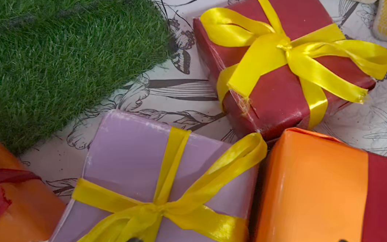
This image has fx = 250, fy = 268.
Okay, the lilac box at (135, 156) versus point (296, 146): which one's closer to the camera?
Point (296, 146).
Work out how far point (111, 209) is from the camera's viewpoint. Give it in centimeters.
Maybe 19.1 centimeters.
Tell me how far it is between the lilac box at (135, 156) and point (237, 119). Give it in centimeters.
Estimated: 9.5 centimeters.
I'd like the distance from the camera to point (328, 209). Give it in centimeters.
The depth is 14.7 centimeters.
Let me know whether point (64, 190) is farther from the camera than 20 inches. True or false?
false
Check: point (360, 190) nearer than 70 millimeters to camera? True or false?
false
